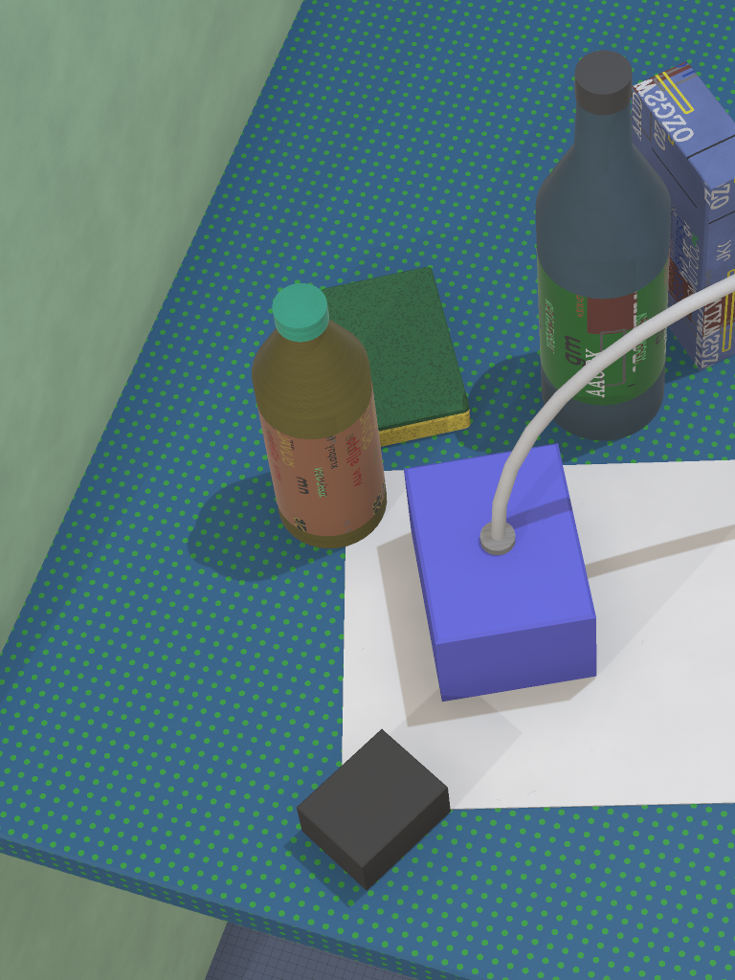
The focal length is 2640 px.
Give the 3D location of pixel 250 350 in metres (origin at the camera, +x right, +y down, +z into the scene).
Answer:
(-0.074, -0.088, 1.673)

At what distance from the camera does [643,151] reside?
1556mm

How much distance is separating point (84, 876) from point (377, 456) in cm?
29.7

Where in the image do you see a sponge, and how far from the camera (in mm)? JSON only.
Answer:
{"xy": [405, 353], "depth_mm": 1633}

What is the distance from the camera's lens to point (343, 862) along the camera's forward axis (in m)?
1.472

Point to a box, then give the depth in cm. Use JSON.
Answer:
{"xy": [374, 809], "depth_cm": 146.3}

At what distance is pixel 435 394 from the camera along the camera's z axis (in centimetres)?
161.5

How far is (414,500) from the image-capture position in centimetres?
151.7

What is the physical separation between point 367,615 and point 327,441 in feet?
0.422

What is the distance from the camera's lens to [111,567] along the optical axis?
1.597 meters

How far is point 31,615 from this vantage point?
1584 millimetres

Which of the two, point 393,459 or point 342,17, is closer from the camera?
point 393,459

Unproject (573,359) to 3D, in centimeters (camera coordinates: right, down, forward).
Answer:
(12.1, -7.7, 155.1)

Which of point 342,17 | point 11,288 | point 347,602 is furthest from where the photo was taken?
point 342,17

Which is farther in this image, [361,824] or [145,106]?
[145,106]

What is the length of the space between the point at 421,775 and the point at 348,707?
0.082 m

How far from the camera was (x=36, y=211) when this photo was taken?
145.5 cm

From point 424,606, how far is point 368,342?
0.180m

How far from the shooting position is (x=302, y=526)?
1577 millimetres
